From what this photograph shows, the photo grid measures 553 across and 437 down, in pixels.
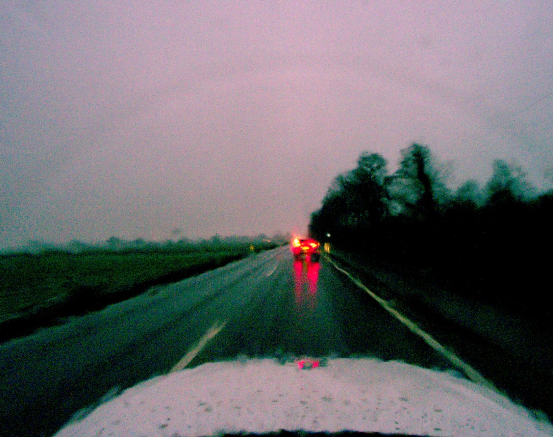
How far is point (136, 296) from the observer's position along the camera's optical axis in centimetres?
1032

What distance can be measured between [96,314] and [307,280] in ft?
54.0

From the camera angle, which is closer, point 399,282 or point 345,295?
point 345,295

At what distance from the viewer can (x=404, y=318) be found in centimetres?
581

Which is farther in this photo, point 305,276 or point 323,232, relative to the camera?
point 323,232

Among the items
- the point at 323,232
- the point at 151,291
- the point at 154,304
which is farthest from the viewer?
the point at 323,232

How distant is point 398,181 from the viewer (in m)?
31.1

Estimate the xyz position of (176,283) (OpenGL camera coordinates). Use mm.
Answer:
(-3827, -2511, -12584)

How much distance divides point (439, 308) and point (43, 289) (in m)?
22.7

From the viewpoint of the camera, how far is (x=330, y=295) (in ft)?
27.0

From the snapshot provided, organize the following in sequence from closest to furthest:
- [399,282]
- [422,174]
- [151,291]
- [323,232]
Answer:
[151,291], [399,282], [422,174], [323,232]

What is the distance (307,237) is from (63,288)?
53.0 feet

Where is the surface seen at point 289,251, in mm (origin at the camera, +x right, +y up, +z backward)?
(1072, -2369, -23037)

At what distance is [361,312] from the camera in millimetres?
6423

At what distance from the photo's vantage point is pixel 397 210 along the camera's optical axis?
2226 cm

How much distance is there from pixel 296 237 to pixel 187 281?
11188 mm

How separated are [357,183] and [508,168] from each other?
20.8 m

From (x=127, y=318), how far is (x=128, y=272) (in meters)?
27.4

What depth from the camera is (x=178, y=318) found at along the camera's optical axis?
665cm

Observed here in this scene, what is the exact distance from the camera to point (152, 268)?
122ft

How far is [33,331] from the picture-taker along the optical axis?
6557 mm

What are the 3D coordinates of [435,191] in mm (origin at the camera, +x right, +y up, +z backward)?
(15691, 2633, -30523)

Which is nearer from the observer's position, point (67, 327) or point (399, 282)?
point (67, 327)
